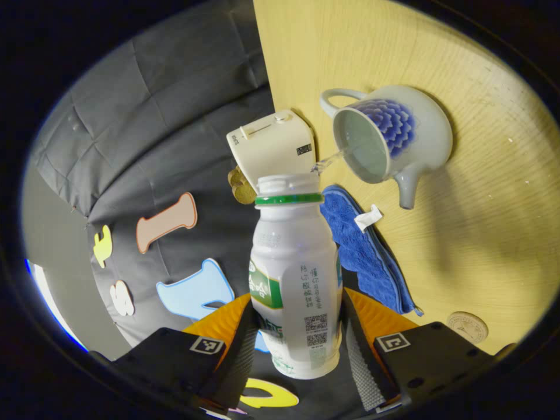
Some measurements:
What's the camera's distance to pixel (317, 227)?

About 92 mm.

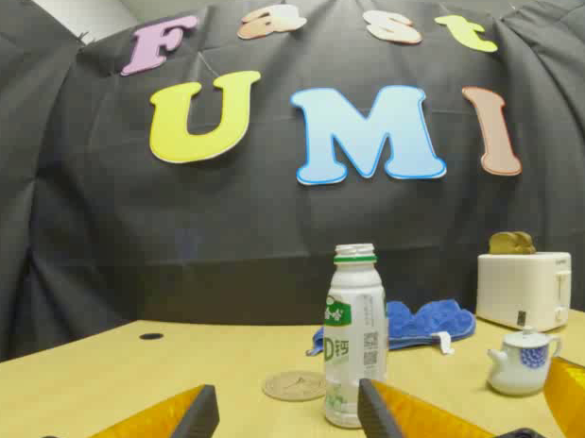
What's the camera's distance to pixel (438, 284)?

About 675 mm.

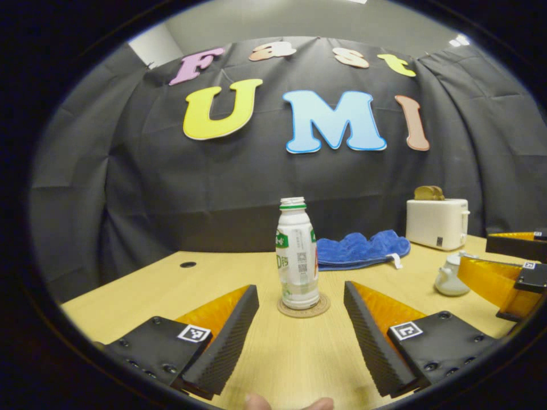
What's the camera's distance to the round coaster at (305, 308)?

About 262 mm.

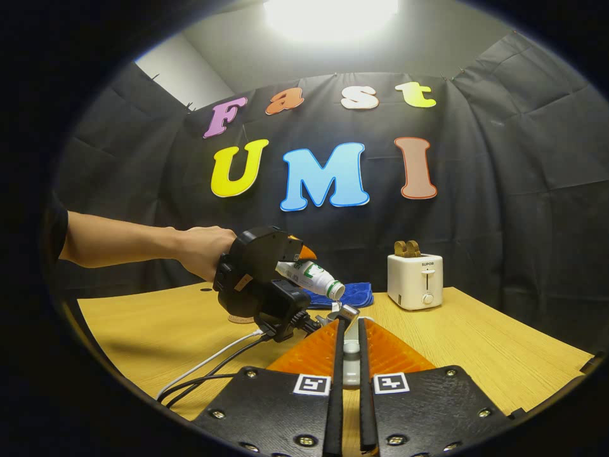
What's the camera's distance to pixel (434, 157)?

About 686 mm.

